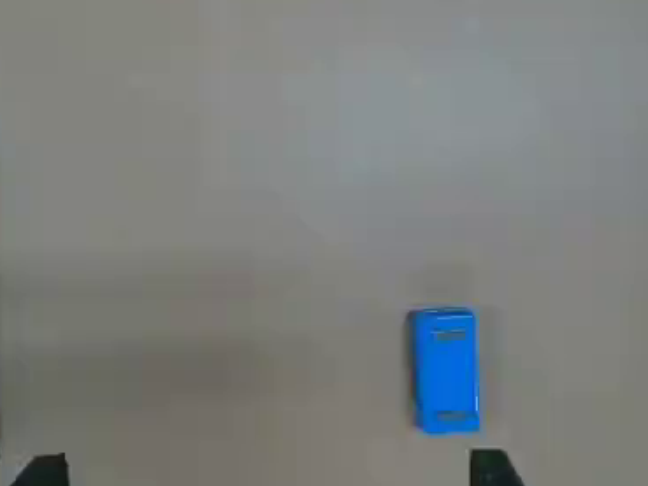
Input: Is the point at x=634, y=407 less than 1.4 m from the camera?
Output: yes
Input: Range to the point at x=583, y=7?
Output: The depth is 0.614 m.
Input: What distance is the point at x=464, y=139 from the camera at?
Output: It's 0.622 m away.
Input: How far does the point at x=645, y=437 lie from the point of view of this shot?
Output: 0.652 m from the camera.
